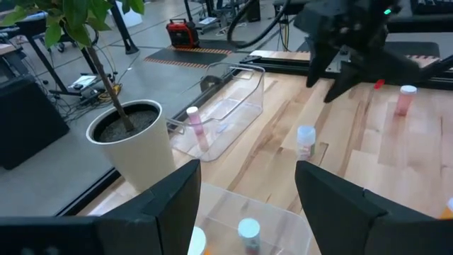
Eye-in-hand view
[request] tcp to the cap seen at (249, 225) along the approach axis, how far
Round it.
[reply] The cap seen at (249, 225): 13 centimetres.
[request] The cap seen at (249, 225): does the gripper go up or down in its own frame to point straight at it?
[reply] It's down.
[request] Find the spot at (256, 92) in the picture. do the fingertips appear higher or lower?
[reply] In the picture, the fingertips appear lower than the spot at (256, 92).
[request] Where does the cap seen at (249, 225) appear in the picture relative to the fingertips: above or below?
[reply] The cap seen at (249, 225) appears below the fingertips in the picture.
